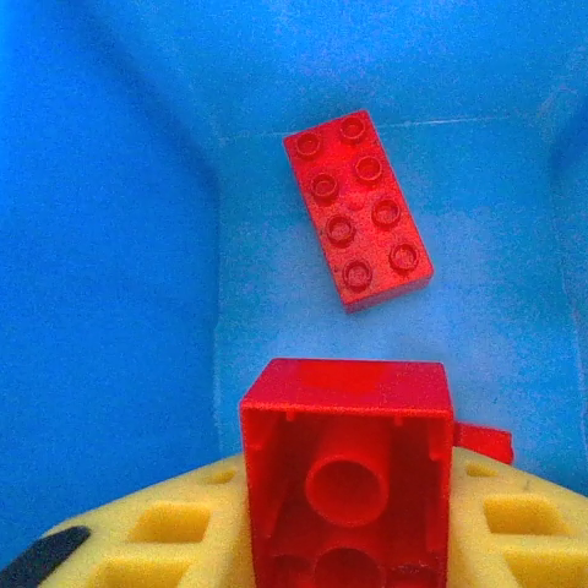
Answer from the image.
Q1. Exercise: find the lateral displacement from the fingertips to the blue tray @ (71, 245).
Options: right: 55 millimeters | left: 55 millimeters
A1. left: 55 millimeters

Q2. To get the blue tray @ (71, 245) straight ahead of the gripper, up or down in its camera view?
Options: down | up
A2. up

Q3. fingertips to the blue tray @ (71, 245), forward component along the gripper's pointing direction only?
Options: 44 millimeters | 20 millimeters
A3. 20 millimeters

